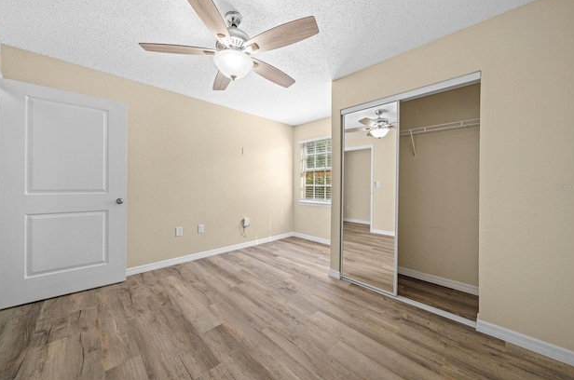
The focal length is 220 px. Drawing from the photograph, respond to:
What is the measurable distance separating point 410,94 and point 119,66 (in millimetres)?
3175

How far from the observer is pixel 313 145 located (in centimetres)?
453

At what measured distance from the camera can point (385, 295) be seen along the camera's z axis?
7.59ft

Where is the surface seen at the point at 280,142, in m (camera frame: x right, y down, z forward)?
(-0.13, -1.02, 4.62)

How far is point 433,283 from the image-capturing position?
258 centimetres

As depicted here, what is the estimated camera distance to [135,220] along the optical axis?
2.86m

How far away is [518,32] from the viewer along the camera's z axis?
161 cm

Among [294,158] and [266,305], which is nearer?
[266,305]

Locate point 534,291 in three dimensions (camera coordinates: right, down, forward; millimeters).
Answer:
(1762, 720, 1567)

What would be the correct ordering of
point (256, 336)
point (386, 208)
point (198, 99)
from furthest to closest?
point (198, 99), point (386, 208), point (256, 336)

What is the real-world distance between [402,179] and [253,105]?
253cm

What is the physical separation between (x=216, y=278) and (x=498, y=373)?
8.44 feet

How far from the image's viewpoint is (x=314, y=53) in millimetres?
2203

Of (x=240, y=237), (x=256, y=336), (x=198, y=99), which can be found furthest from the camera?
(x=240, y=237)

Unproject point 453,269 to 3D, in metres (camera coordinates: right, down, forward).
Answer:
(1.87, 0.90, 2.48)

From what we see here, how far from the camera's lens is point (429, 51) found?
6.61 feet

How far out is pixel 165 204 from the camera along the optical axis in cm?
311

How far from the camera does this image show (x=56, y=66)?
2.36 m

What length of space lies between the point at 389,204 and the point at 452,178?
0.79m

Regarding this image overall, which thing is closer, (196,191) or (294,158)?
(196,191)

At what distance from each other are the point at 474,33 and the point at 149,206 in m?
3.91

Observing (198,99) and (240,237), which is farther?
(240,237)

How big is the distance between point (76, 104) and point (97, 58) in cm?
54
